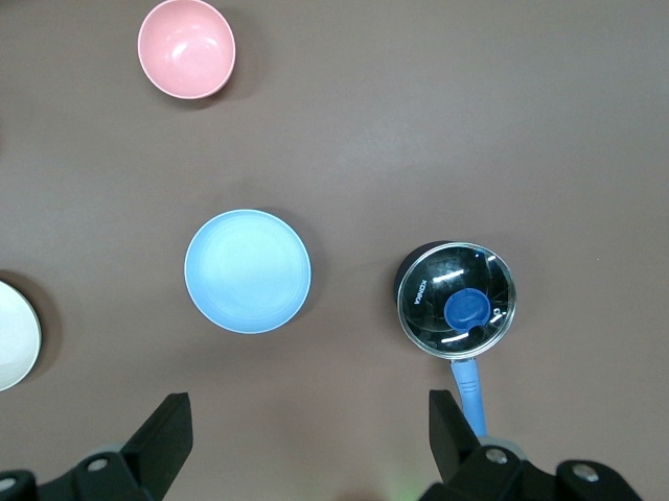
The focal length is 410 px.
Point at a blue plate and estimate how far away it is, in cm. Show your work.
Location: (247, 268)
Edge pixels: (185, 271), (309, 271)
Span in pixels = 309 − 185 = 124 px
True span ≈ 19.6 cm
Distance from the camera = focal length × true span / span in pixels = 410 × 19.6 / 124 = 64.8 cm
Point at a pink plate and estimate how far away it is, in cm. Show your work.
Location: (184, 41)
Edge pixels: (138, 49), (234, 49)
Span in pixels = 234 − 138 = 96 px
True span ≈ 13.6 cm
Distance from the camera = focal length × true span / span in pixels = 410 × 13.6 / 96 = 58.1 cm
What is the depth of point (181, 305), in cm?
66.6
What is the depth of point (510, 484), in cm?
9.4
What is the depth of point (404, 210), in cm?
64.2
